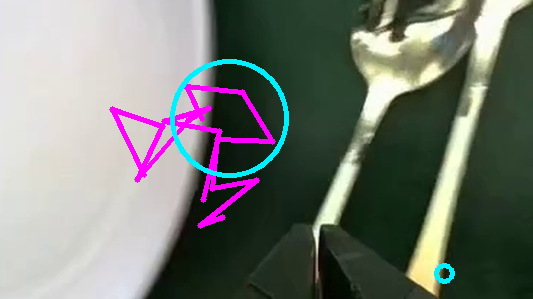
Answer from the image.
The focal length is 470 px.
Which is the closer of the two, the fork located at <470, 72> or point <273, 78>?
The fork located at <470, 72>
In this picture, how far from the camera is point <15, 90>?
Roughly 18.5 centimetres
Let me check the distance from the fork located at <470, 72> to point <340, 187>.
Roughly 5.2 centimetres
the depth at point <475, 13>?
Roughly 13.3 centimetres
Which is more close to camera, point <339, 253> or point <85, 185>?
Point <339, 253>
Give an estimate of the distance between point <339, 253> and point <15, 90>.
Roughly 15.4 centimetres
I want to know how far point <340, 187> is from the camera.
Roughly 15.1 centimetres
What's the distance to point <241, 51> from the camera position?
Roughly 16.7 centimetres
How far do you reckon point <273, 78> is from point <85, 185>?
Roughly 8.0 centimetres
